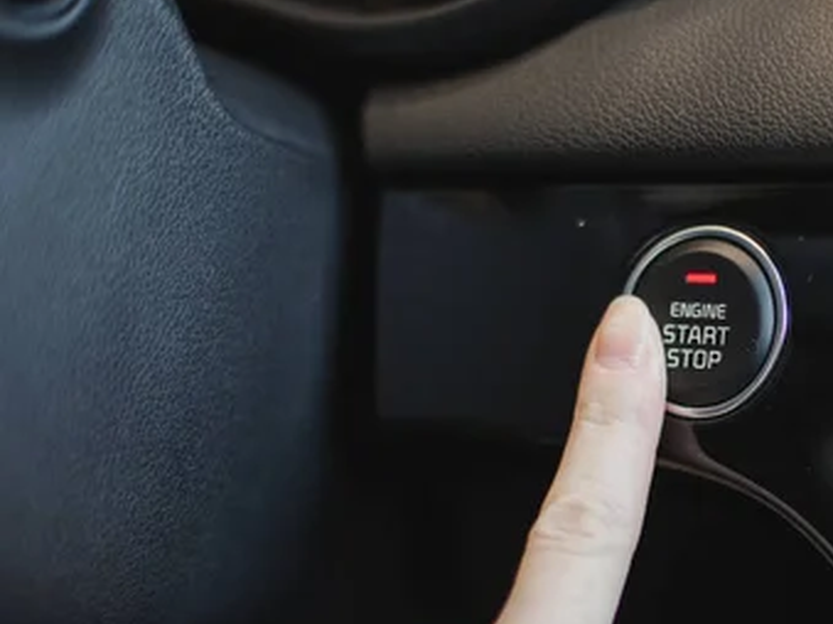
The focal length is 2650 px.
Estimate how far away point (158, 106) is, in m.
0.479
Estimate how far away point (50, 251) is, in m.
0.458
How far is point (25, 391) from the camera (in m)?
0.456
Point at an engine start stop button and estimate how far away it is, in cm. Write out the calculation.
Position in the image: (713, 318)
Opposite edges: (699, 227), (728, 413)
Size in the image = √((728 − 699)² + (413 − 227)²) = 188 px
Physical size ≈ 3.6 cm
Depth = focal length × physical size ÷ size in the image = 2650 × 3.6 ÷ 188 = 50.7 cm
